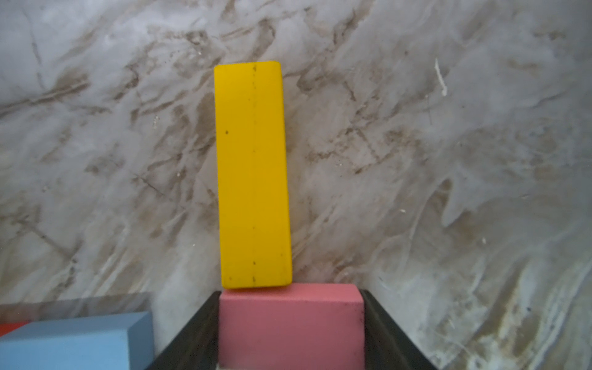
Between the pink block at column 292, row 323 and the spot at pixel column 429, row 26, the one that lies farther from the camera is the spot at pixel column 429, row 26.
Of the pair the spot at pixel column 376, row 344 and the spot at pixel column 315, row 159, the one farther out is the spot at pixel column 315, row 159.
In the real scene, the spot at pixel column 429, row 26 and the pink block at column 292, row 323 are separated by 14.5 cm, point to point.
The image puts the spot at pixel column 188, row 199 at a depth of 10.3 cm.
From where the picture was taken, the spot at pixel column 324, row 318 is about 8.2 cm away.
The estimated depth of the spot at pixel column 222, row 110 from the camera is 9.0 cm.
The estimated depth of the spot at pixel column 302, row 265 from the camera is 10.0 cm.
